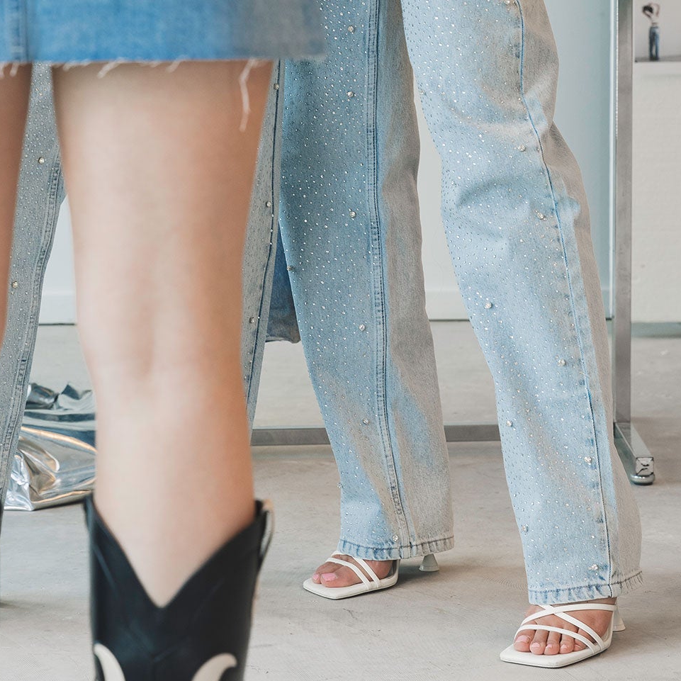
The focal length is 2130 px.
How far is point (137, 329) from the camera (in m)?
1.792
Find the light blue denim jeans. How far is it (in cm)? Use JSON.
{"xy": [372, 147], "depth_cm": 265.3}
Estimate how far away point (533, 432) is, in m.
2.476
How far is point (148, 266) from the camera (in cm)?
178.8
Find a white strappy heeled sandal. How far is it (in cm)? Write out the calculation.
Position in the image: (563, 631)
Edge pixels: (498, 656), (620, 617)
Size in the image = sqrt((620 - 498)^2 + (656 - 617)^2) = 128 px
True size: about 14.8 cm
Depth = focal length * true size / size in the image = 2130 * 14.8 / 128 = 246.3 cm
